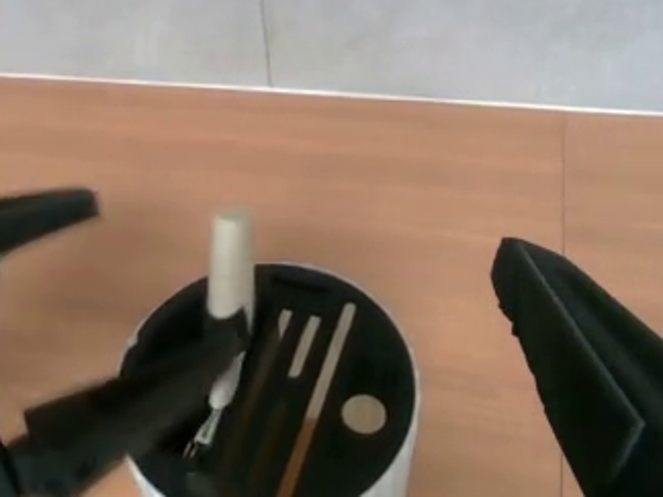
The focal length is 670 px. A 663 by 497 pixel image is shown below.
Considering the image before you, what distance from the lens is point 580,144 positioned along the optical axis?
0.741 meters

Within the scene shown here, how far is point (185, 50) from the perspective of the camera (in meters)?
0.778

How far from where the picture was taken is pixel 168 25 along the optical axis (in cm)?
75.7

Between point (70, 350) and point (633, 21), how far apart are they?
1.971ft

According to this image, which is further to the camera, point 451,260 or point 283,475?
point 451,260

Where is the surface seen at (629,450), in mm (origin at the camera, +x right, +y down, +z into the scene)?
(38, 26, 94)

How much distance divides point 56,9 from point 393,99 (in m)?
0.414

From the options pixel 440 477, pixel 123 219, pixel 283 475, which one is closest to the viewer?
pixel 283 475

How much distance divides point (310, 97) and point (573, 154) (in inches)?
11.31

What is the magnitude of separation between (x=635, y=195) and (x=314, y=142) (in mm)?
320

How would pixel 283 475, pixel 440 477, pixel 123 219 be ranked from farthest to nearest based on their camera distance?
pixel 123 219, pixel 440 477, pixel 283 475

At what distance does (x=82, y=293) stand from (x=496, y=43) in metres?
0.482

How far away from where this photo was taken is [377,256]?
0.655 metres

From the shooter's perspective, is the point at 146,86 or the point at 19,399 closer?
the point at 19,399

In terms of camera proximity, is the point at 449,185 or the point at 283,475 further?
the point at 449,185

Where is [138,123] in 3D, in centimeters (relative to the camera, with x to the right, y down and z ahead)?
(-23.8, -15.5, 80.0)

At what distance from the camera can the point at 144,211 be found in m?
0.712

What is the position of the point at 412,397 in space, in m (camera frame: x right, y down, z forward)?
(0.037, 0.071, 0.326)

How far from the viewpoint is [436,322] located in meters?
0.602

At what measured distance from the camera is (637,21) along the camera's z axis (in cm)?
68.1

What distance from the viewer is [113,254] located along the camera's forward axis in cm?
66.7

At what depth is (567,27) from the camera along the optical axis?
69.4 centimetres

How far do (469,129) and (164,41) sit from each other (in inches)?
14.16
